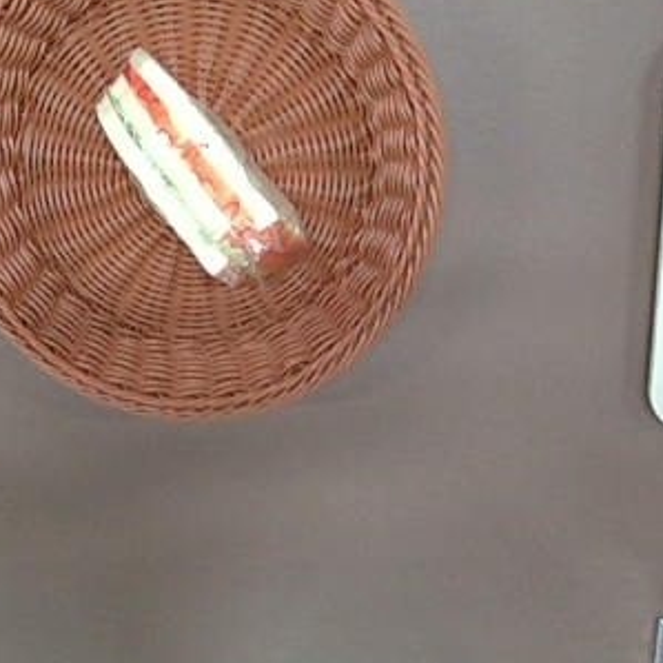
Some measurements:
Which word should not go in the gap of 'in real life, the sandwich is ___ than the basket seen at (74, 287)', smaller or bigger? Bigger.
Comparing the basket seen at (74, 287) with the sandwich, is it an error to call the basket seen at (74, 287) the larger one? No.
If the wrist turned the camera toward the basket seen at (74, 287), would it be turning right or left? Left.
